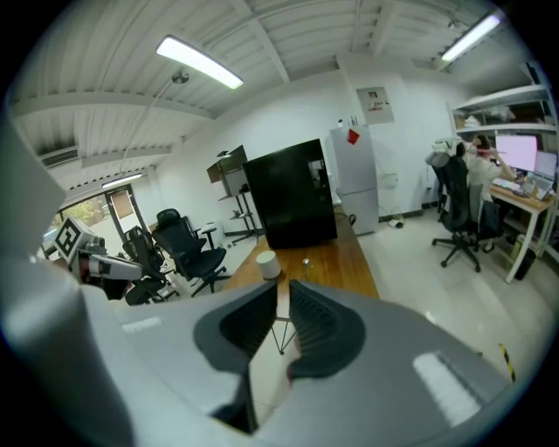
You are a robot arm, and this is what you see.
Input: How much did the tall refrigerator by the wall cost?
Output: I can't tell its price from the photo.
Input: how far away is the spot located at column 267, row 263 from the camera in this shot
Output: 1.6 ft
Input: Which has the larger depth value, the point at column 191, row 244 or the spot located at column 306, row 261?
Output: The point at column 191, row 244
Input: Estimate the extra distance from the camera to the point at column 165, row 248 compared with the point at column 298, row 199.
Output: 2.3 ft
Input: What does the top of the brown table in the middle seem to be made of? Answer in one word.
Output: Wood
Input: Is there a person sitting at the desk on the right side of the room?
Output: Yes, someone is sitting at the desk on the right.
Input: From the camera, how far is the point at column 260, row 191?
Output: 2.0 ft
